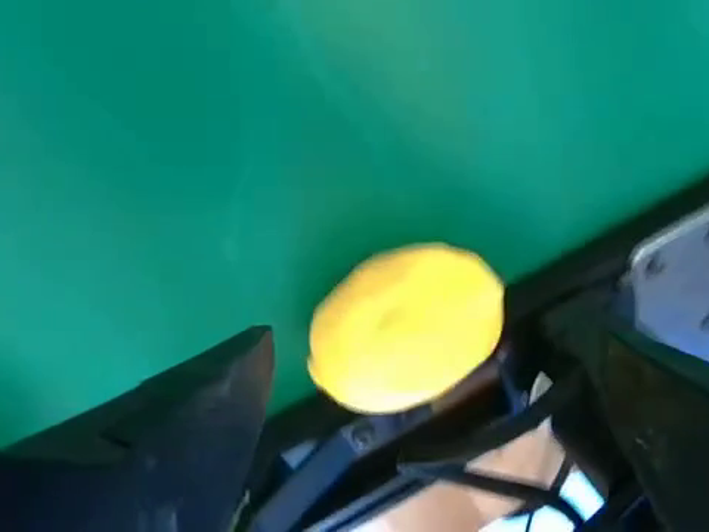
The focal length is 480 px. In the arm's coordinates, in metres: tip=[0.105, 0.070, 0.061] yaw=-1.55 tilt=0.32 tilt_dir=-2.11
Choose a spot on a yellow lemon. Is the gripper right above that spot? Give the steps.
Yellow lemon: at (406, 325)
Where the gripper would land: (406, 285)
Error right in the image ≈ -0.001 m
Error up in the image ≈ -0.010 m
Image right, in the arm's axes = (cos(yaw), sin(yaw)) = (cos(-1.55), sin(-1.55)) = (0.021, -1.000)
Image up, in the arm's axes = (-sin(yaw), cos(yaw)) = (1.000, 0.021)
Move = error right · image right + error up · image up = -0.001 · (0.021, -1.000) + (-0.010) · (1.000, 0.021) = (-0.010, 0.001) m
Target = tip + move = (0.105, 0.070) + (-0.010, 0.001) = (0.095, 0.071) m
Length of the move = √((-0.010)² + 0.001²) = 0.010 m
Lined up (within 0.02 m)? 0.010 < 0.02, so yes
